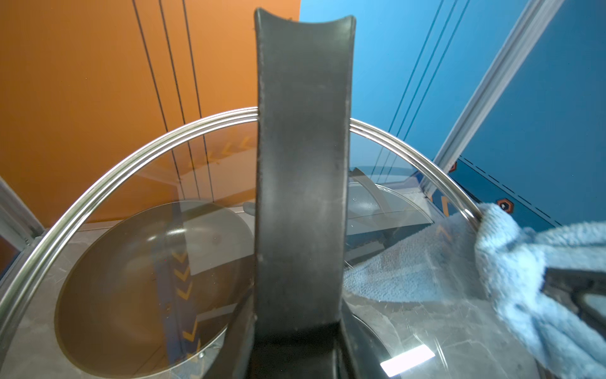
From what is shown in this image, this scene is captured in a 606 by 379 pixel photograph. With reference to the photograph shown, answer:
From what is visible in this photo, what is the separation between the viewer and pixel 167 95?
1.396 feet

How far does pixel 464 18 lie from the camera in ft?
1.637

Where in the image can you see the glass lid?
(164, 196)

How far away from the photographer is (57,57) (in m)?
0.347

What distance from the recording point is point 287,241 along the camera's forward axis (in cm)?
7.2

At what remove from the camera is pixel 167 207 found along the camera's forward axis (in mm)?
478

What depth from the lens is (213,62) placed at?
0.413 metres

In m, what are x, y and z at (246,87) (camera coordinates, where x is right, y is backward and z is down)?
(-0.108, -0.458, -0.201)

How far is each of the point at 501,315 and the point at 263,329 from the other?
136mm

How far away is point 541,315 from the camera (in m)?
0.108

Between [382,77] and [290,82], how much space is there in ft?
1.820

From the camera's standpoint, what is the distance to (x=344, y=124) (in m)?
0.074

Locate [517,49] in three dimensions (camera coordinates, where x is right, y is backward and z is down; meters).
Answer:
(0.581, -0.553, -0.336)

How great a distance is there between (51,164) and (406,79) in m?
0.836

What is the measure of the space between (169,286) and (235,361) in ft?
1.463

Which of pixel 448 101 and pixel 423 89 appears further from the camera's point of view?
pixel 448 101

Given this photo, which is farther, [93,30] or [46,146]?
[46,146]

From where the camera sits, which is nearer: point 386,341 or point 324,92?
point 324,92
